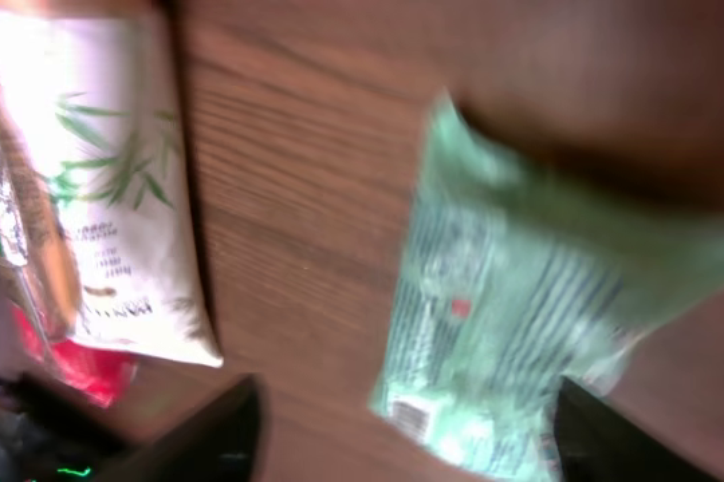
If you covered the half of the photo that does show the white packet located at 82,67, which half would stay visible, left or right?
Right.
To get rid of the mint-green packet located at 547,272 with a single half-width crop, which side should I cut away, left or right?
Right.
Sweeping your eyes across this photo in one direction, from which side, left or right, should you start so that the white packet located at 82,67 is seen before the mint-green packet located at 547,272?
Left.
